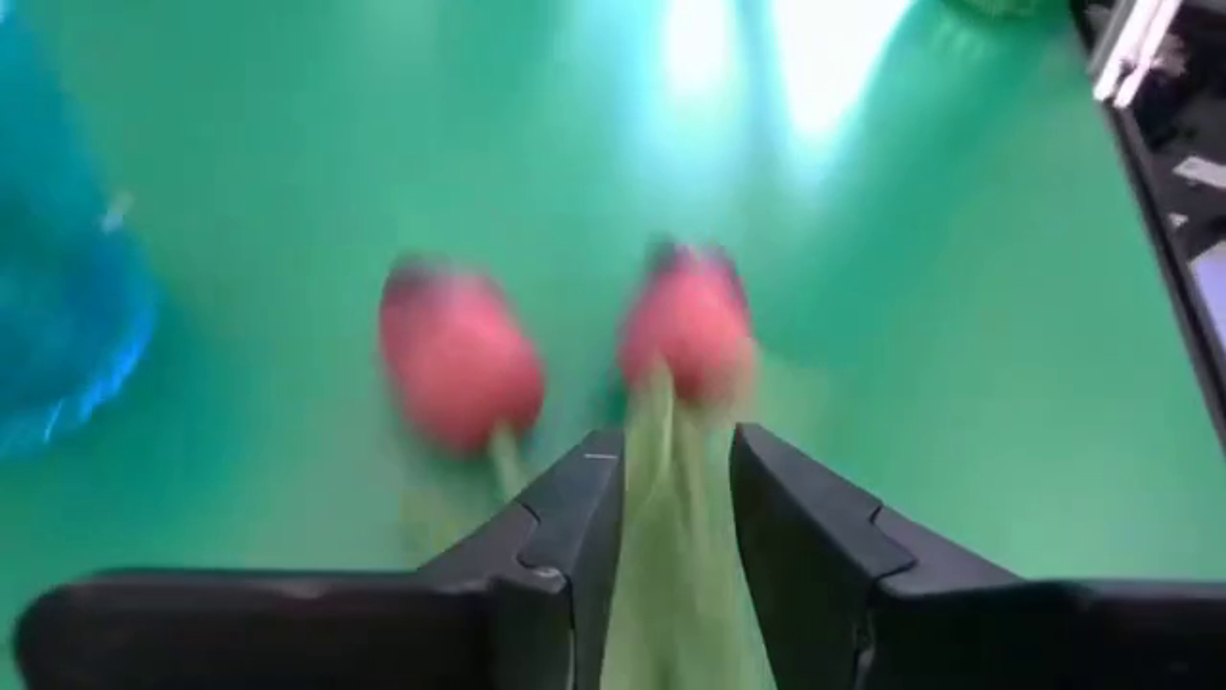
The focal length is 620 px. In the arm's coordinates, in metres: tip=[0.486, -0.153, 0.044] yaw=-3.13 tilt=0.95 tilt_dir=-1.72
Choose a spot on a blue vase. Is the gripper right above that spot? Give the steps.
Blue vase: at (73, 278)
Going straight down, the gripper lands at: (613, 542)
Error right in the image ~ -0.118 m
Error up in the image ~ 0.034 m
Image right, in the arm's axes = (cos(yaw), sin(yaw)) = (cos(-3.13), sin(-3.13)) = (-1.000, -0.012)
Image up, in the arm's axes = (-sin(yaw), cos(yaw)) = (0.012, -1.000)
Move = error right * image right + error up * image up = -0.118 * (-1.000, -0.012) + 0.034 * (0.012, -1.000) = (0.118, -0.033) m
Goal = tip + move = (0.486, -0.153) + (0.118, -0.033) = (0.604, -0.186) m
Length of the move = sqrt(0.118**2 + (-0.033)**2) = 0.123 m
Lined up (within 0.02 m)? 0.123 >= 0.02, so no
